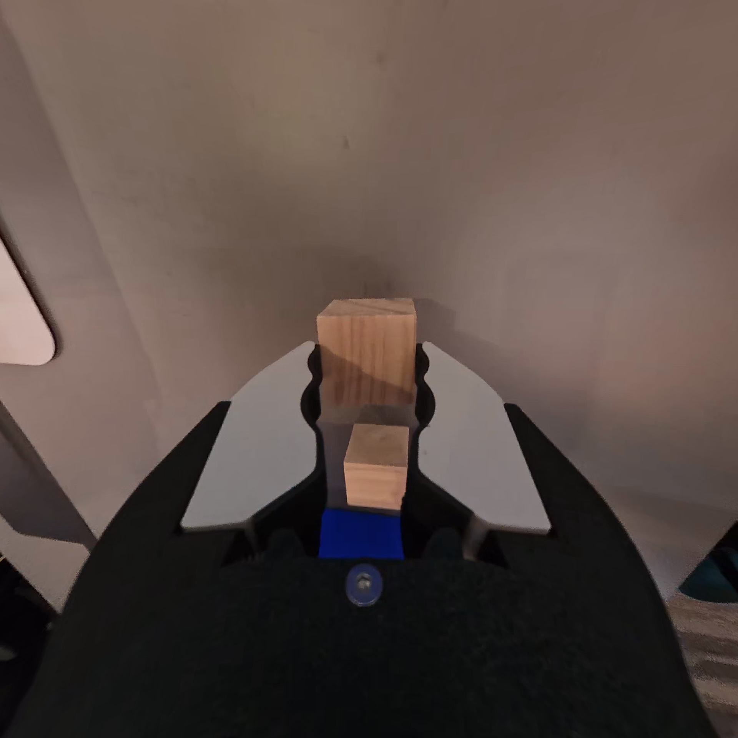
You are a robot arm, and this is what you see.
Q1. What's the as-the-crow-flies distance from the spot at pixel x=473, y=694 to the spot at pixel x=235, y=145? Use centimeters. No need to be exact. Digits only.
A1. 20

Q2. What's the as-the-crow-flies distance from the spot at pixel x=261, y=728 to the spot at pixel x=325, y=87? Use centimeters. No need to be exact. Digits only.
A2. 19

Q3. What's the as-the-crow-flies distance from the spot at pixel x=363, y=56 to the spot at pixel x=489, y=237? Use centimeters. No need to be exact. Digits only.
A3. 9

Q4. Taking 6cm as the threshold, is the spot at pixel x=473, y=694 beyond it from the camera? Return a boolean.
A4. False

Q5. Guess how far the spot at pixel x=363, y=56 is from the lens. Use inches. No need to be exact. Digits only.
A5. 5

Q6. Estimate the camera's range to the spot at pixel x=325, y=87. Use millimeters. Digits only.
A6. 135

